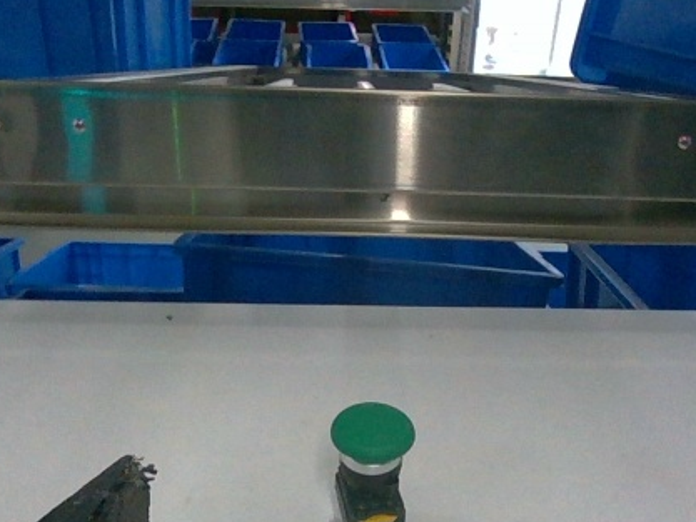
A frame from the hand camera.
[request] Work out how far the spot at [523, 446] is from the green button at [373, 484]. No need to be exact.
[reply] 6 inches
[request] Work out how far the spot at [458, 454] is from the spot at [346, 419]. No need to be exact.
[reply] 5 inches
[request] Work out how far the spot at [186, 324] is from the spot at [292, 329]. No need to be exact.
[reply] 3 inches
